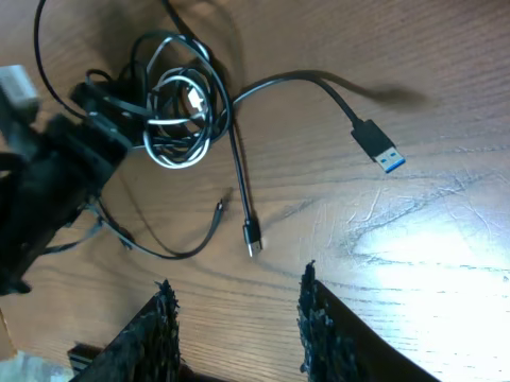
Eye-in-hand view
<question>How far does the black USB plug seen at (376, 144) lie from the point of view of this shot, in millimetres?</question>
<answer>244mm</answer>
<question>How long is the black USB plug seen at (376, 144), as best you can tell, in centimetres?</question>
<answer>4.3cm</answer>
